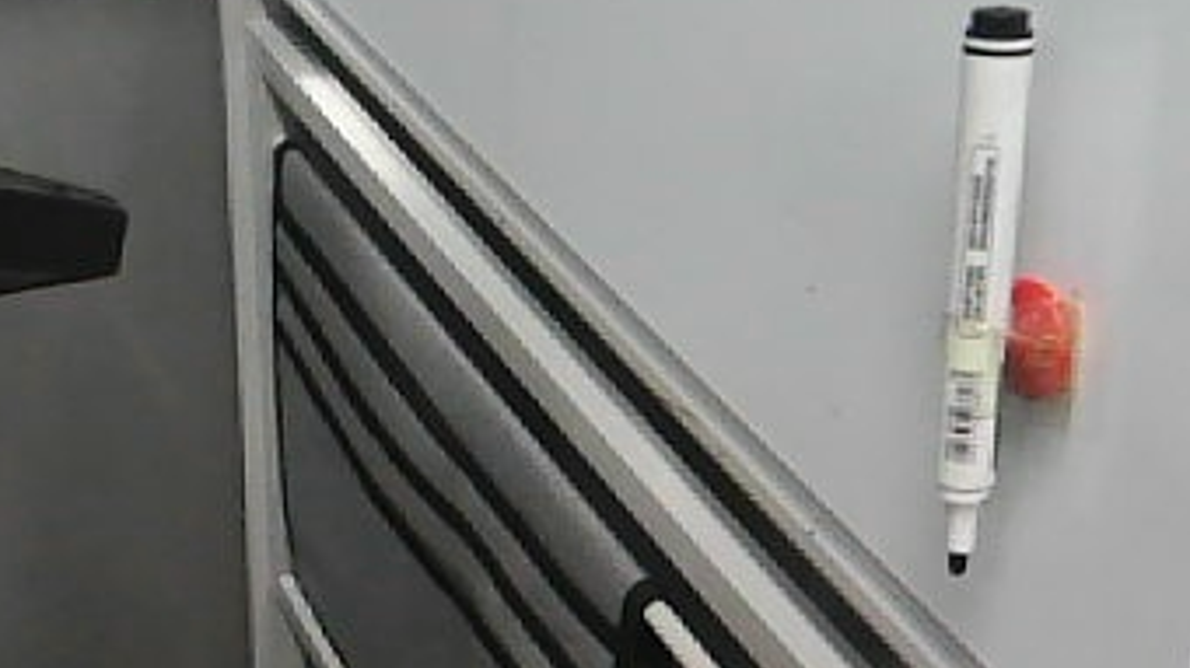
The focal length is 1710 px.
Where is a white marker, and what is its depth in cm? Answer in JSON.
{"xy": [999, 36], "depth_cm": 38.5}
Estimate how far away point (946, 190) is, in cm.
42.8
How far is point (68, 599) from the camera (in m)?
1.119
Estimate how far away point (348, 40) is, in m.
0.767
